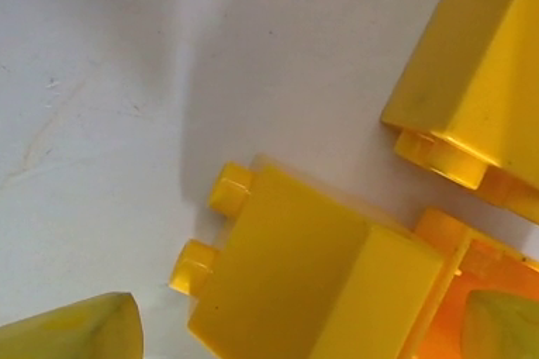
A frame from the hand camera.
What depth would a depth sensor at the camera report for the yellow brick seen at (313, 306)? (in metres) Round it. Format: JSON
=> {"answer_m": 0.09}
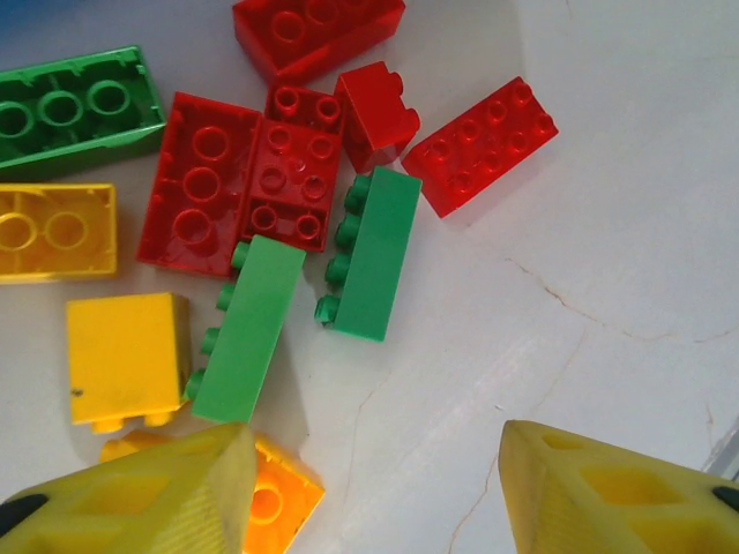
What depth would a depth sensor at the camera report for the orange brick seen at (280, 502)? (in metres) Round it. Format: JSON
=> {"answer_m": 0.16}
